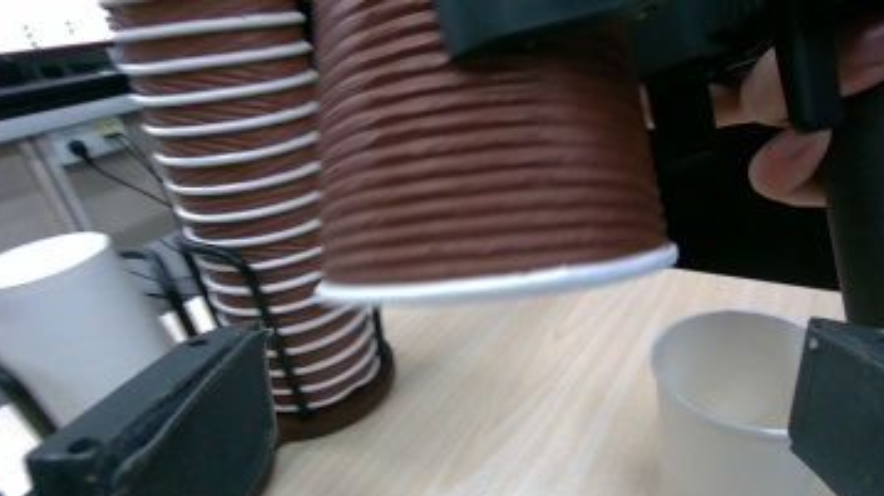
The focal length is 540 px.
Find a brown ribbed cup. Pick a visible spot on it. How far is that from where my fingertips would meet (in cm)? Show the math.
Where the fingertips would meet: pixel (534, 331), depth ≈ 11.4 cm
Brown ribbed cup: pixel (490, 178), depth ≈ 9.6 cm
Ahead = object depth - fingertip depth = 9.6 - 11.4 = -1.8 cm
Right of the fingertips ≈ -0.9 cm
Down from the fingertips ≈ -2.9 cm
Distance = √(ahead² + right² + down²) = √((-1.8)² + (-0.9)² + (-2.9)²) = 3.5 cm
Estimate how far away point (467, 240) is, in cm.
9.8
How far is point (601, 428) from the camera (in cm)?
30.9
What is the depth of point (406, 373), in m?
0.371
